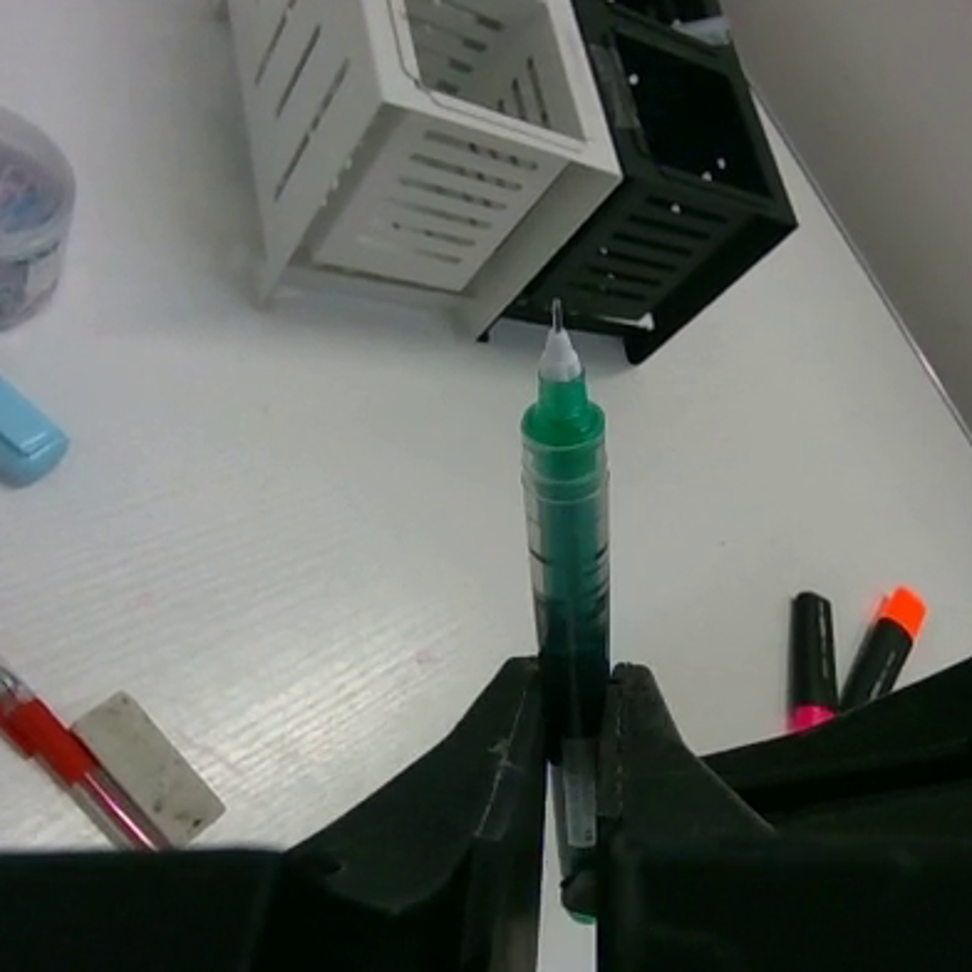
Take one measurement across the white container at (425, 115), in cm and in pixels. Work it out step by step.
Real size ≈ 15.7 cm
Edge pixels: (254, 151), (613, 151)
Size in the image = 613 - 254 = 359 px
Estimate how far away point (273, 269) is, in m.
0.406
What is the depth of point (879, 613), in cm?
59.1
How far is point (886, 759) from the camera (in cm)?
15.2
